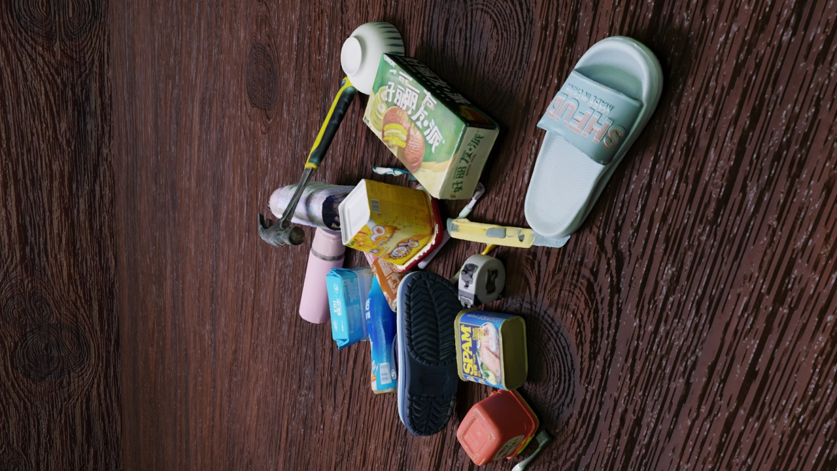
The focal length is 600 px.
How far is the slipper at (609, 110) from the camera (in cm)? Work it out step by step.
Edges: (643, 44), (526, 223)
True size parallel to the image plane ≈ 23.7 cm
Size in pixels = √((643 − 526)² + (223 − 44)²) = 214 px
Distance from the camera = focal length × true size / size in pixels = 600 × 23.7 / 214 = 66.4 cm
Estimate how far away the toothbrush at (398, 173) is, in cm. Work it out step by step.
Edges: (372, 169), (416, 179)
True size parallel to the image plane ≈ 7.1 cm
Size in pixels = √((416 − 372)² + (179 − 169)²) = 45 px
Distance from the camera = focal length × true size / size in pixels = 600 × 7.1 / 45 = 94.7 cm
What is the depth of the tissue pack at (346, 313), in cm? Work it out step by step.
Edges: (339, 268), (341, 349)
True size parallel to the image plane ≈ 14.1 cm
Size in pixels = √((341 − 339)² + (349 − 268)²) = 81 px
Distance from the camera = focal length × true size / size in pixels = 600 × 14.1 / 81 = 104.4 cm
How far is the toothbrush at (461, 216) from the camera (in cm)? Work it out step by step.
Edges: (483, 185), (421, 269)
True size parallel to the image plane ≈ 15.4 cm
Size in pixels = √((483 − 421)² + (269 − 185)²) = 104 px
Distance from the camera = focal length × true size / size in pixels = 600 × 15.4 / 104 = 88.8 cm
